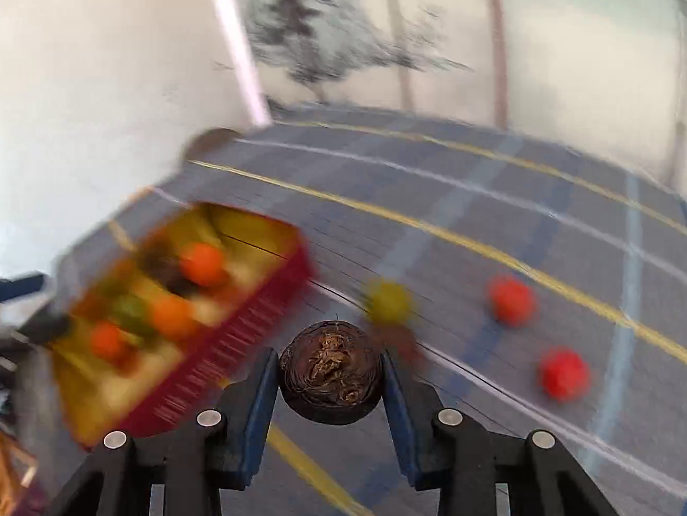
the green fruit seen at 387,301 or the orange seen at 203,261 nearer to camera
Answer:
The green fruit.
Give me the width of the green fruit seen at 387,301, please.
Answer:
Roughly 3.2 cm.
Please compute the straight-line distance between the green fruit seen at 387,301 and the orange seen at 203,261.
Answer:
About 17.8 cm apart.
